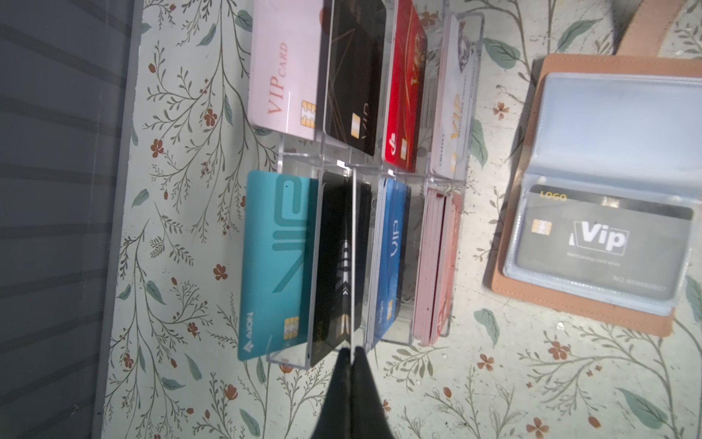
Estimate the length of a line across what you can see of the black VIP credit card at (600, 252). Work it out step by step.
Actual size ≈ 5.5 cm
Edge pixels: (595, 286), (610, 196)
Apparent size = sqrt((610 - 595)^2 + (286 - 196)^2) = 91 px
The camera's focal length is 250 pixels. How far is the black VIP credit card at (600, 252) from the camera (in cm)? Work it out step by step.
Distance from the camera = focal length * actual size / apparent size = 250 * 5.5 / 91 = 15.1 cm
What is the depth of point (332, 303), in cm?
13.1
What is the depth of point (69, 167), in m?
0.272
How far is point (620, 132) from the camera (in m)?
0.156
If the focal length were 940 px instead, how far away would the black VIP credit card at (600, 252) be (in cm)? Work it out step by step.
Distance from the camera = focal length * actual size / apparent size = 940 * 5.5 / 91 = 56.8 cm
